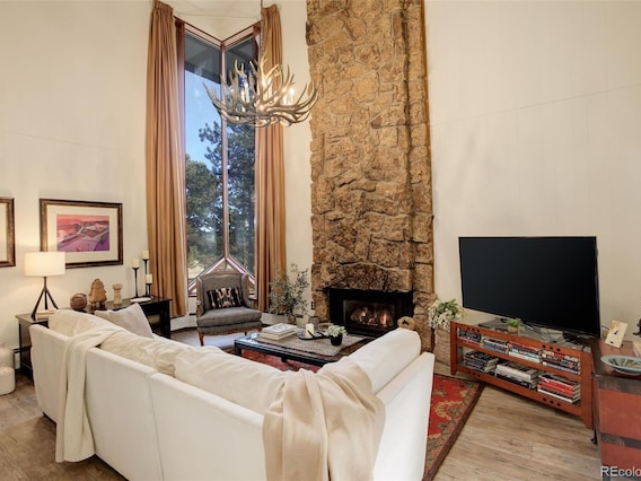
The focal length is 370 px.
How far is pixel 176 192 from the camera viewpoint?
5.18 meters

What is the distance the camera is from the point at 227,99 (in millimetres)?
3151

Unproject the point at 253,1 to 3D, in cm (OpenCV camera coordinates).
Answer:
(-102, -361, 559)

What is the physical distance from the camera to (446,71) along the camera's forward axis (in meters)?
4.15

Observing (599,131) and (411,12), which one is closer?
(599,131)

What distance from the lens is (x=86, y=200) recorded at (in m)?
4.42

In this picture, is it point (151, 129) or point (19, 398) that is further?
point (151, 129)

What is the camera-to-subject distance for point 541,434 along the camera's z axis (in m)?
2.59

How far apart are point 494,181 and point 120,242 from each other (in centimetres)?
449

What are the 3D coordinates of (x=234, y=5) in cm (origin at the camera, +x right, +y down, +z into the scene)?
(-133, -361, 568)

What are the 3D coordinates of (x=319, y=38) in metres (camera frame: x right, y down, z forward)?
(-0.01, -2.68, 4.93)

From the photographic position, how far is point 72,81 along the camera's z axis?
14.1 feet

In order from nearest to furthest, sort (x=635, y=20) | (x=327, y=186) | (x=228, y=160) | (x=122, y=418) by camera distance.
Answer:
(x=122, y=418) → (x=635, y=20) → (x=327, y=186) → (x=228, y=160)

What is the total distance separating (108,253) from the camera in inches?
182

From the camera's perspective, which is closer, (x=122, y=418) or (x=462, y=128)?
(x=122, y=418)

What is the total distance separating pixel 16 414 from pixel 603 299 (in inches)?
196

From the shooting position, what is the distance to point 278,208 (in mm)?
5464

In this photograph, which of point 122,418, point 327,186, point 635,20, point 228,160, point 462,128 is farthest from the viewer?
point 228,160

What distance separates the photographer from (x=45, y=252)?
385 cm

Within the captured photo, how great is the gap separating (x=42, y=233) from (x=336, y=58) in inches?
159

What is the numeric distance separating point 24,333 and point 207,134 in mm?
3505

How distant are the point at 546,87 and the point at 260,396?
3733 millimetres

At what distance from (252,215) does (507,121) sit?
3.73m
